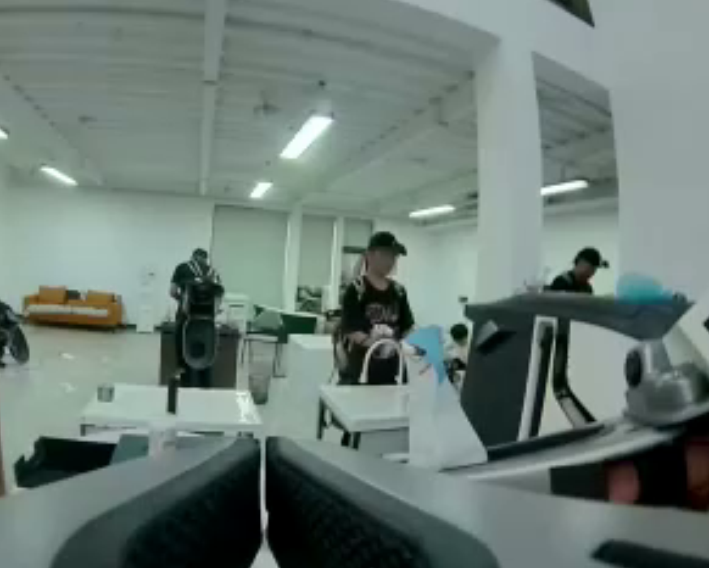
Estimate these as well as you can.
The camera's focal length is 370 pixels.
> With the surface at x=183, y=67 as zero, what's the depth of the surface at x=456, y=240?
Around 11.9 ft deeper.
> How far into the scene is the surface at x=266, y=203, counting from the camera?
I'd estimate 17.7 ft.
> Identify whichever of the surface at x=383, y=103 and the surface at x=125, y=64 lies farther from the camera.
The surface at x=383, y=103 is deeper.
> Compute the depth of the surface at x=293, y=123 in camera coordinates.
Maybe 12.1 ft.
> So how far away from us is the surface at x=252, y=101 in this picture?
I'd say 10.3 ft.
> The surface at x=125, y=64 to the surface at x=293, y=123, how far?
It's about 6.0 ft.
